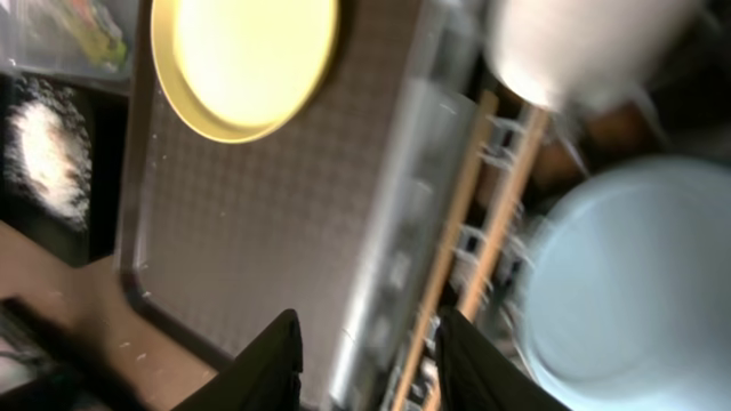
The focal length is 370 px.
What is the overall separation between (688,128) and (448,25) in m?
0.138

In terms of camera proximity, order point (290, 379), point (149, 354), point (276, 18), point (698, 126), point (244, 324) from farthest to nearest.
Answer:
point (149, 354) → point (244, 324) → point (276, 18) → point (698, 126) → point (290, 379)

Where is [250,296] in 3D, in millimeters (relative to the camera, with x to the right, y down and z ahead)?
(-101, 84, 336)

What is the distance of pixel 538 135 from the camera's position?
7.96 inches

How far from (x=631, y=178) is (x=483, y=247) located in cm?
9.4

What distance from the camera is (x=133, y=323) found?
42.7 cm

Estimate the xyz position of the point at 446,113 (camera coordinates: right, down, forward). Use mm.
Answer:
(40, -43, 178)

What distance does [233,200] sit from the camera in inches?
13.02

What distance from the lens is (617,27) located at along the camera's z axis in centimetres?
13.2

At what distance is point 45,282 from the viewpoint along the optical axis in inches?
20.06

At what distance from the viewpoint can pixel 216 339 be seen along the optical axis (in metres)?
0.364

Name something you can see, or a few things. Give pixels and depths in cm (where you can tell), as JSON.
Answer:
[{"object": "light blue bowl", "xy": [639, 284]}, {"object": "chopsticks", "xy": [447, 247], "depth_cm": 23.1}]

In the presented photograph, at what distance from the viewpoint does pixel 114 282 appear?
0.434 metres

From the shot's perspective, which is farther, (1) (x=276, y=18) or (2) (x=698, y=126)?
(1) (x=276, y=18)

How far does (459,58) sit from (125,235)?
0.385 m

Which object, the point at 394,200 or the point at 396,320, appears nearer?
the point at 394,200

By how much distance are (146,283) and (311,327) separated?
0.214 m

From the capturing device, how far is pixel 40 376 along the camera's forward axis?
0.458 meters
